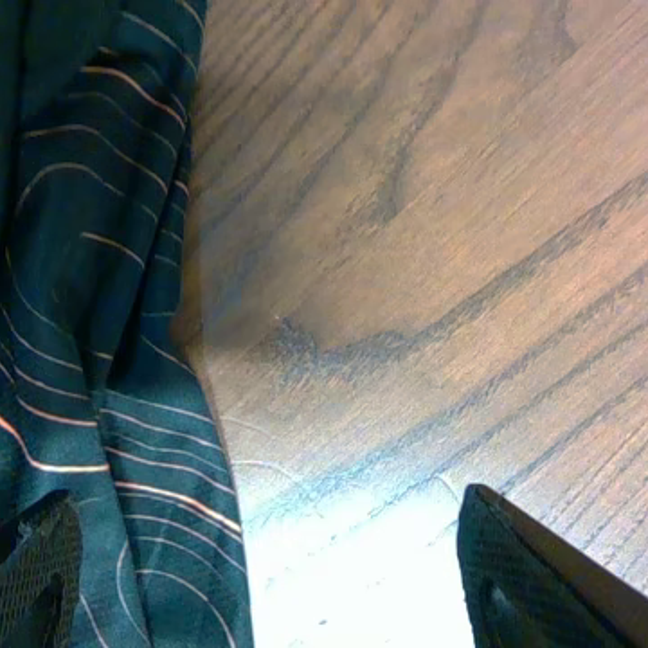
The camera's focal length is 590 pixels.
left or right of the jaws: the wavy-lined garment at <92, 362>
Left, judging by the image.
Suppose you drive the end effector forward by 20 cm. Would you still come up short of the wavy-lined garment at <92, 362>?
no
